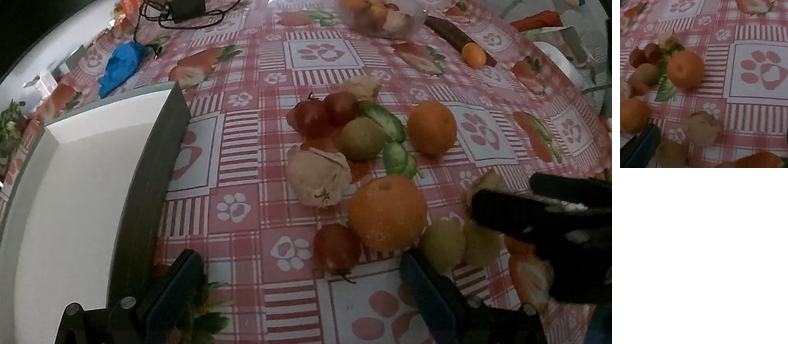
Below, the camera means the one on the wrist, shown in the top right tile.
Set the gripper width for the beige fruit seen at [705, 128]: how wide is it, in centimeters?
about 2.8 centimeters
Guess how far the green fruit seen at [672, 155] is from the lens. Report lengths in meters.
about 0.112 meters
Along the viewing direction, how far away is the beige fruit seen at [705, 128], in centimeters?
about 11.5 centimeters
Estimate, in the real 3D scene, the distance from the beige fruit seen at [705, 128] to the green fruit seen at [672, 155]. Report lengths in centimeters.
about 3.8 centimeters
